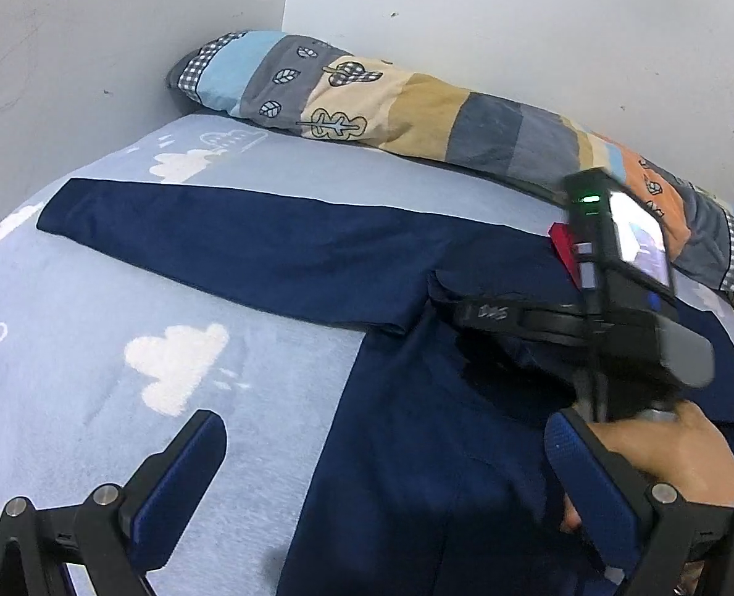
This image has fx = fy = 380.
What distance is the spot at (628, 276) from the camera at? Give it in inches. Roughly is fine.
about 6 inches
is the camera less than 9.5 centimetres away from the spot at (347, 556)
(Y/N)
N
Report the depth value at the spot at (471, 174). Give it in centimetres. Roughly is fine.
about 63 centimetres
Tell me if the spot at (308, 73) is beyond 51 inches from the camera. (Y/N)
N
